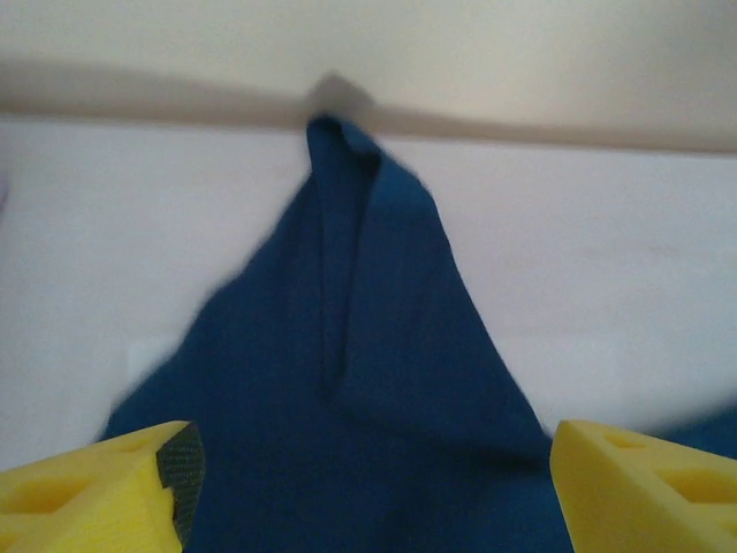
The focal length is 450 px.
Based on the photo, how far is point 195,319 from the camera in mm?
209

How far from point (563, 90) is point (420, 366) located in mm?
151

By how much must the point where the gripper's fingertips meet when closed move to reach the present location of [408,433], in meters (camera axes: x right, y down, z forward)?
(0.016, 0.037, 0.112)

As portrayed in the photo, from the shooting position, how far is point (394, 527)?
196 mm

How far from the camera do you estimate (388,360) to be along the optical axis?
0.696 feet

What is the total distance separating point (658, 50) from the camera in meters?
0.19

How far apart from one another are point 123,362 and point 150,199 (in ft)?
0.26

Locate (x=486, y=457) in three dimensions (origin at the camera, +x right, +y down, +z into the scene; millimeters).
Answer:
(54, 84, 209)

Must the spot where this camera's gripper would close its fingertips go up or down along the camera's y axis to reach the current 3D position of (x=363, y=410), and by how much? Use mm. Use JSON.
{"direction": "down", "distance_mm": 26}

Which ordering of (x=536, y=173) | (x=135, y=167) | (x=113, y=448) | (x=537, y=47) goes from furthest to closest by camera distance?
(x=536, y=173) > (x=135, y=167) > (x=537, y=47) > (x=113, y=448)

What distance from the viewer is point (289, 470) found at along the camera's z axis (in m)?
0.20

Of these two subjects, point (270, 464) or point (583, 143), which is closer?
point (270, 464)

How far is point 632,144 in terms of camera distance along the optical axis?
26.7 centimetres

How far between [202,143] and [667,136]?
10.27 inches

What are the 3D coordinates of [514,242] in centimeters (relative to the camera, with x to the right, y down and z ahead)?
(7.7, -1.8, 24.1)

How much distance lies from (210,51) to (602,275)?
0.729 ft

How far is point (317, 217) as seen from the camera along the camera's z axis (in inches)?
8.98

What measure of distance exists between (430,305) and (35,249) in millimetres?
186

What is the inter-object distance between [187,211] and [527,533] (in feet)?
0.72

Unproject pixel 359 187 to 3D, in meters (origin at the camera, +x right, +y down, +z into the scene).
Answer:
(-0.005, -0.046, 0.234)

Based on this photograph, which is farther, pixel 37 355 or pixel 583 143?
pixel 583 143

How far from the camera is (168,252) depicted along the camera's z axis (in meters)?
0.21

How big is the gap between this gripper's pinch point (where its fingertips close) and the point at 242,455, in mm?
125

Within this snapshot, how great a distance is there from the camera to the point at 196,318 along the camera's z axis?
0.686 ft

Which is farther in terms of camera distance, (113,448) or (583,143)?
(583,143)

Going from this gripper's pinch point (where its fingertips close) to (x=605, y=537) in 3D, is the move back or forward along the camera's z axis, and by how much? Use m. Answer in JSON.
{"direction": "back", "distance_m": 0.020}

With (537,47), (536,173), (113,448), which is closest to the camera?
(113,448)
